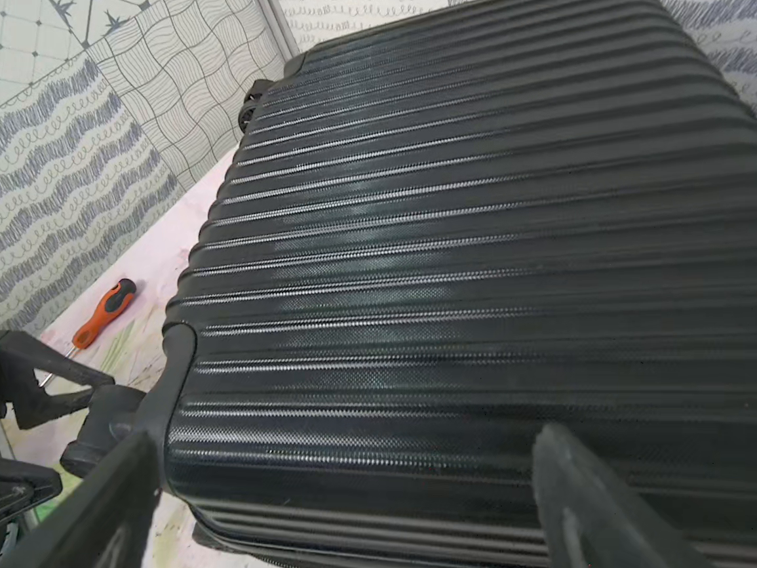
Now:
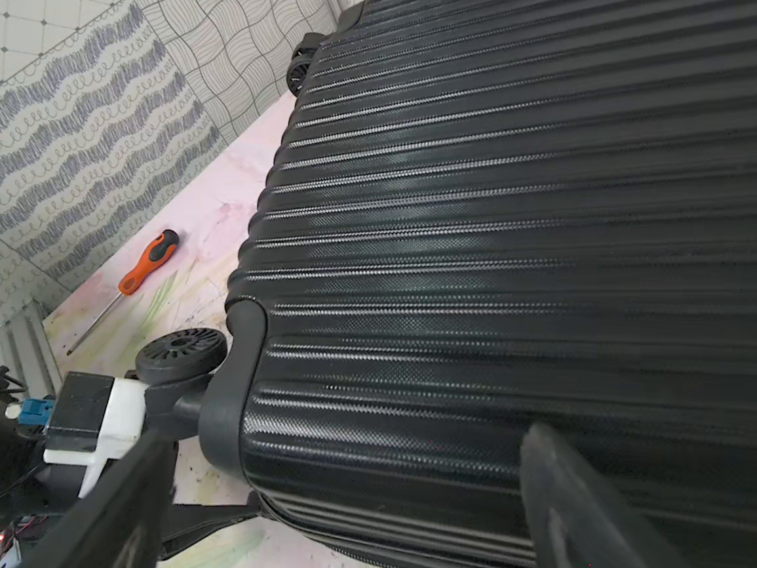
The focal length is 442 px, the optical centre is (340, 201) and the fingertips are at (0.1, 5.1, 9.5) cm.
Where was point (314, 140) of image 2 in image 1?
[255, 177]
